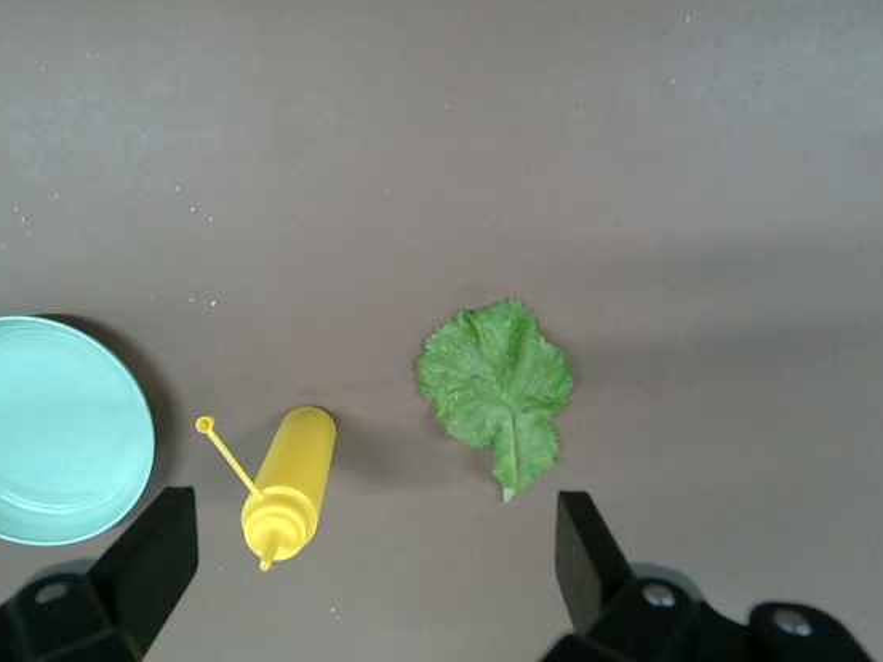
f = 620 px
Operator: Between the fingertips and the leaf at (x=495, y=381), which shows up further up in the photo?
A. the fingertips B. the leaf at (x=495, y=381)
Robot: B
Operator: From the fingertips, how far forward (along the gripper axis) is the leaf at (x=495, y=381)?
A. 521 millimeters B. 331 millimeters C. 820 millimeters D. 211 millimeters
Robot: B
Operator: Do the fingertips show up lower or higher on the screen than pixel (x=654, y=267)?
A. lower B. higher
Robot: A
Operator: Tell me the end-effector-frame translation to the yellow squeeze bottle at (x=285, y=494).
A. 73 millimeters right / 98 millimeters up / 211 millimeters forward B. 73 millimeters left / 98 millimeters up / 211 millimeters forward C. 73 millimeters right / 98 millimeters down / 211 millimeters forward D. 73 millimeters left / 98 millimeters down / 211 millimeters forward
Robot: D
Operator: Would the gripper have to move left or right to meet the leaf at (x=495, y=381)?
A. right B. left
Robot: A
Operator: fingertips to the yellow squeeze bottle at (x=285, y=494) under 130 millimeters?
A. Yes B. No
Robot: B
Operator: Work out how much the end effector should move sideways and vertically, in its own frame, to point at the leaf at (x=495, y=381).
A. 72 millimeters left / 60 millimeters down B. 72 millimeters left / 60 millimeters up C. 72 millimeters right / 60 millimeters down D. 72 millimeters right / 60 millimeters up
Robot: C
